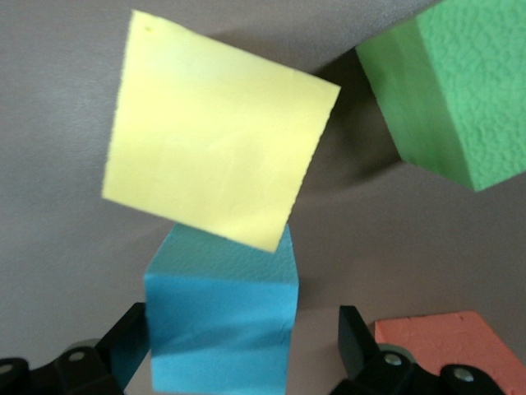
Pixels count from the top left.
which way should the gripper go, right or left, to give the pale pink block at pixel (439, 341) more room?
left

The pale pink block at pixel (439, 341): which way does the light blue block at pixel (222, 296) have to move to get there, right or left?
right

